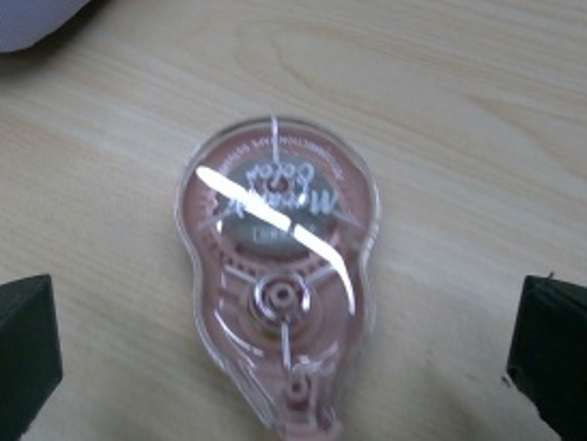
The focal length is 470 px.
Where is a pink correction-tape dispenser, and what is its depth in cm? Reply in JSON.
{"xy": [278, 198], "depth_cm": 11.7}
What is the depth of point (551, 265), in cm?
12.5
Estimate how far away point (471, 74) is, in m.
0.156
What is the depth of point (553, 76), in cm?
15.5
